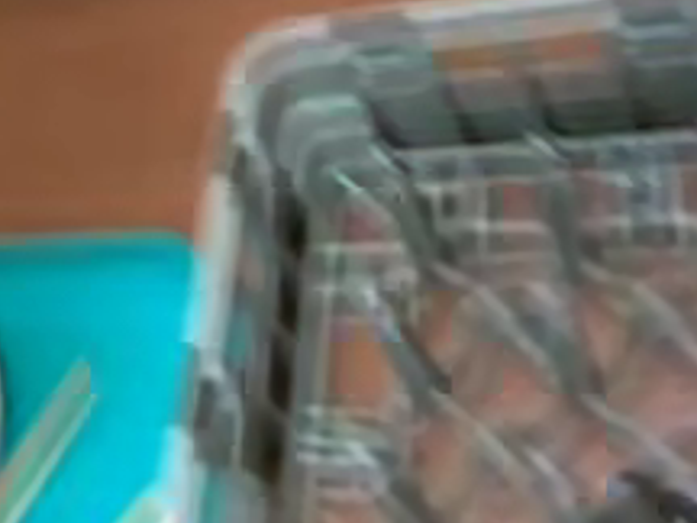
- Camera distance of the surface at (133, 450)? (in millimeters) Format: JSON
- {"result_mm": 455}
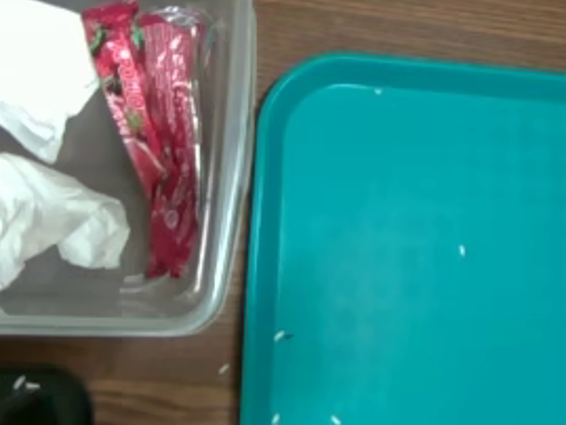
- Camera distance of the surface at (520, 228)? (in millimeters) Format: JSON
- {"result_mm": 384}
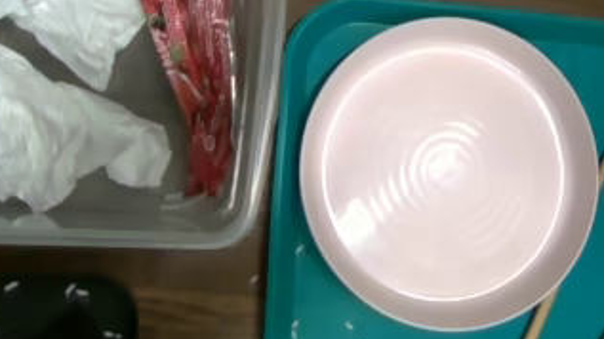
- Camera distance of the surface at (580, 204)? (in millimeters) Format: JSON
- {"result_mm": 369}
